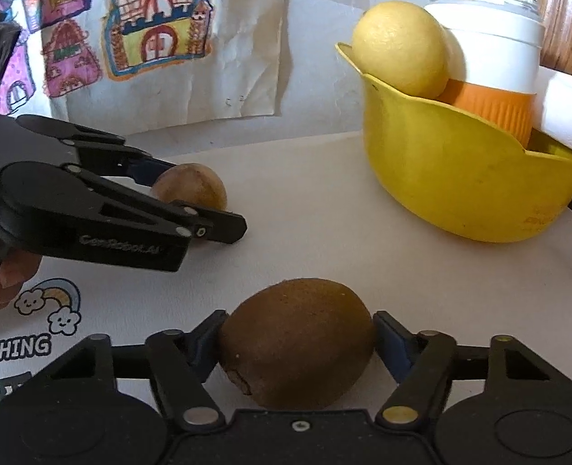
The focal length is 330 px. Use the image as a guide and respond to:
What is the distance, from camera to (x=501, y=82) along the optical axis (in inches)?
6.00

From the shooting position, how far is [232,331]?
4.37 inches

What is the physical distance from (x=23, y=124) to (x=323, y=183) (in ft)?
0.690

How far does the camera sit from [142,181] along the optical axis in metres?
0.210

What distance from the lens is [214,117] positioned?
0.266 m

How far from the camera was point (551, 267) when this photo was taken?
0.192 meters

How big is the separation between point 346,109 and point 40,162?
258 mm

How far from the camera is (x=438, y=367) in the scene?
7.3 cm

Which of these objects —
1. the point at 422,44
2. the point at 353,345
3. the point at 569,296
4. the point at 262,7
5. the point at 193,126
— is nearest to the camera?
the point at 353,345

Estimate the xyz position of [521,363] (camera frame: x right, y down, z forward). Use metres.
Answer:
(0.061, 0.034, 0.068)

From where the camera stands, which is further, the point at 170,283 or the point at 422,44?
the point at 170,283

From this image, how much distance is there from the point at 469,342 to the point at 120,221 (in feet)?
0.574

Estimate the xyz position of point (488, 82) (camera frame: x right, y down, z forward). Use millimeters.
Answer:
(114, -86, 155)

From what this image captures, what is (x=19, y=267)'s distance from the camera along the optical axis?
0.405ft

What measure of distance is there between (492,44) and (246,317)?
0.617ft

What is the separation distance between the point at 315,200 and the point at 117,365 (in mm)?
180

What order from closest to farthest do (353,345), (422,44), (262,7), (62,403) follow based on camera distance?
(62,403) < (353,345) < (422,44) < (262,7)

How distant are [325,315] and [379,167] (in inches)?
5.79

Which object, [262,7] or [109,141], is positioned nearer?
[109,141]

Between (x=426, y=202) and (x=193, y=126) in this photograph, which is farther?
(x=193, y=126)

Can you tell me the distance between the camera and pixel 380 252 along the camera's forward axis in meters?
0.202

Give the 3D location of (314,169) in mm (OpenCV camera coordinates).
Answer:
(22, -50, 265)

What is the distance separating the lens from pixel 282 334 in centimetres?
10.3
